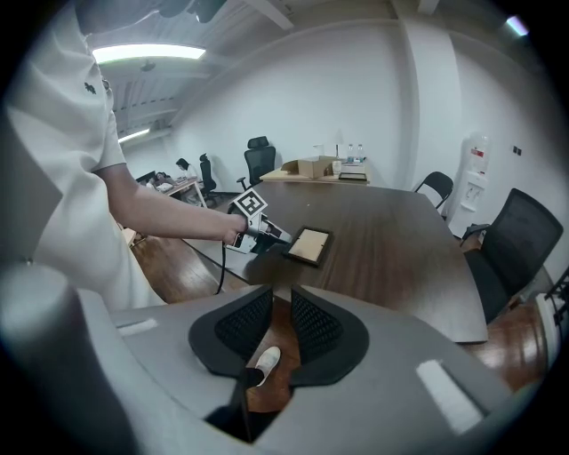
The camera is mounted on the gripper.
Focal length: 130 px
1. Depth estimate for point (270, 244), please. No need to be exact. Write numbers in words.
Three hundred eighty-four millimetres.
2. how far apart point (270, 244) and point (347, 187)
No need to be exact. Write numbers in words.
Five hundred eighty-three millimetres.
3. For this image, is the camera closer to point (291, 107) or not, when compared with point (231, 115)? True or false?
True.
